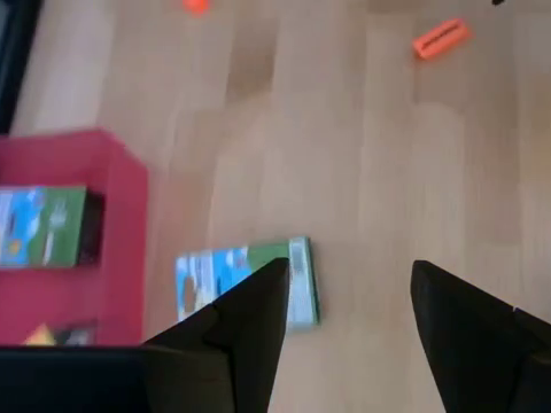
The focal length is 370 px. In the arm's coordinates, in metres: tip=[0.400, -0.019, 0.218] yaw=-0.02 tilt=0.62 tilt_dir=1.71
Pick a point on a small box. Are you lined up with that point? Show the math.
Small box: pixel (37, 223)
Spot straight below the gripper: (355, 298)
Error right in the image ≈ -0.292 m
Error up in the image ≈ 0.067 m
Image right, in the arm's axes = (cos(yaw), sin(yaw)) = (cos(-0.02), sin(-0.02)) = (1.000, -0.020)
Image up, in the arm's axes = (-sin(yaw), cos(yaw)) = (0.020, 1.000)
Move = error right · image right + error up · image up = -0.292 · (1.000, -0.020) + 0.067 · (0.020, 1.000) = (-0.291, 0.073) m
New position = tip + move = (0.400, -0.019) + (-0.291, 0.073) = (0.109, 0.054) m
Distance to move = √((-0.291)² + 0.073²) = 0.300 m
Lined up (within 0.02 m)? 0.300 ≥ 0.02, so no
